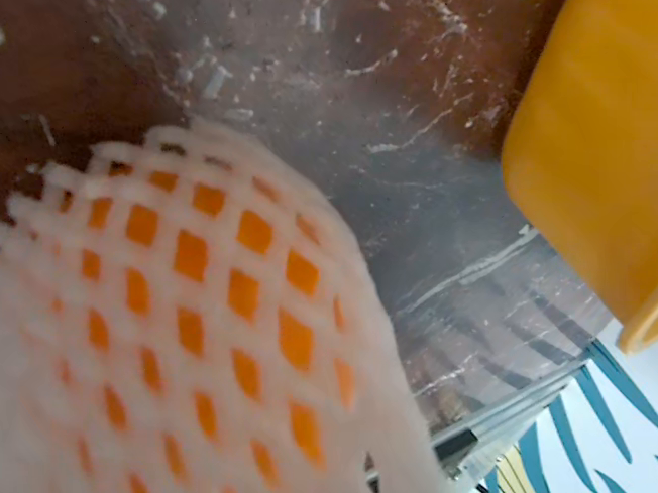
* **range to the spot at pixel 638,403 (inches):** 27.7
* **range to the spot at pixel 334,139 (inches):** 6.5
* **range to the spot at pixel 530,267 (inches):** 14.1
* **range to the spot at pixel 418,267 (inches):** 10.3
